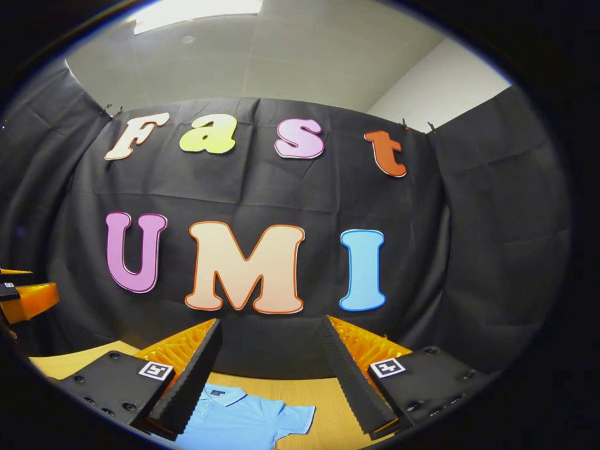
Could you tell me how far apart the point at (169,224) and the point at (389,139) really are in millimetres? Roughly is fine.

1059 millimeters

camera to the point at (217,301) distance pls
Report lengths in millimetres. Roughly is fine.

517 millimeters

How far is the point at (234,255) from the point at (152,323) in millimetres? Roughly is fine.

412 millimeters

